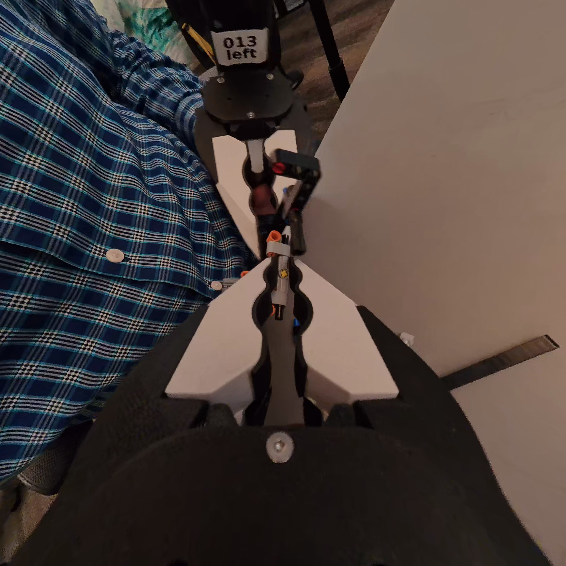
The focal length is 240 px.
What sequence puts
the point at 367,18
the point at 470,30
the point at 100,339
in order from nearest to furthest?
the point at 100,339 < the point at 470,30 < the point at 367,18

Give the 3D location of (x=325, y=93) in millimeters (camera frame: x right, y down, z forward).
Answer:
(284, -1269, 1592)

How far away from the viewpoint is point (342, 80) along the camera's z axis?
565 mm

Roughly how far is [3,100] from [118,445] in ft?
0.591

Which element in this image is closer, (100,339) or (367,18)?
(100,339)

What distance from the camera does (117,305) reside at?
0.154m

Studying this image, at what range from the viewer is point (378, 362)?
72 mm

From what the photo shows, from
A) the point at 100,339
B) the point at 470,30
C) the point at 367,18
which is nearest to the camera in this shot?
the point at 100,339

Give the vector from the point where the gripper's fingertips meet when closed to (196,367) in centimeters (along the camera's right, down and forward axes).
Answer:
(-2.6, 4.0, -8.2)

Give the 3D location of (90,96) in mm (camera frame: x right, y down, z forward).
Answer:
(-130, -125, 159)

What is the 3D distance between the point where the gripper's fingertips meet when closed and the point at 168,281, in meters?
0.080

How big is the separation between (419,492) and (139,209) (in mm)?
196

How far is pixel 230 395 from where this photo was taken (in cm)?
6.5

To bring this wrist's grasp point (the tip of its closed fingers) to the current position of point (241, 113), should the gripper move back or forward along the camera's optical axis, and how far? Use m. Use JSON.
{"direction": "forward", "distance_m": 0.033}

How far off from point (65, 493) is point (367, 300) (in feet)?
0.633

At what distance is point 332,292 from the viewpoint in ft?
0.335

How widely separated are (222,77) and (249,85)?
0.079 feet

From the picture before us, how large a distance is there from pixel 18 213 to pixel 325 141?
0.999 feet

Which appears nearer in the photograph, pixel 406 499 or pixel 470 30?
pixel 406 499

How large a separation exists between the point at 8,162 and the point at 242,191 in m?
0.121

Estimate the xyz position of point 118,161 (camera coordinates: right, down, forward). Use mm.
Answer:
(-115, -85, 167)

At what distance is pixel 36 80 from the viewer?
13.4 centimetres

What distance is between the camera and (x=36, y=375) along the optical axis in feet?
0.448

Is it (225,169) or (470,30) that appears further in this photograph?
(470,30)

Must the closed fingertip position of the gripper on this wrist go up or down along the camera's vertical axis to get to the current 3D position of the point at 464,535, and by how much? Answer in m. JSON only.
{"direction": "down", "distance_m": 0.056}

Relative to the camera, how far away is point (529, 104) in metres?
0.193

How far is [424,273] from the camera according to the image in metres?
0.185
